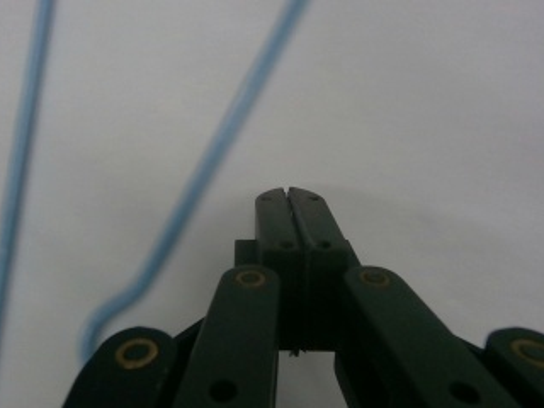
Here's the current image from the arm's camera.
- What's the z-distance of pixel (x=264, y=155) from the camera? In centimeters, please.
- 11.8cm.
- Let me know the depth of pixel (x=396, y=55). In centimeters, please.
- 11.8cm.
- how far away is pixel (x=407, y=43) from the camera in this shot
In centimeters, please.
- 11.8cm.
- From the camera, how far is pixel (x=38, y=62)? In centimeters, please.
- 13.0cm.
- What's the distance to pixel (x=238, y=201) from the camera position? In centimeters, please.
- 11.7cm.
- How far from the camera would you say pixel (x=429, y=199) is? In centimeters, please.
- 11.2cm.
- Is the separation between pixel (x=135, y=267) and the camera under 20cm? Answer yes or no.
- Yes.
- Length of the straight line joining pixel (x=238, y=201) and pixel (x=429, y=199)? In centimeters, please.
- 5.8cm.
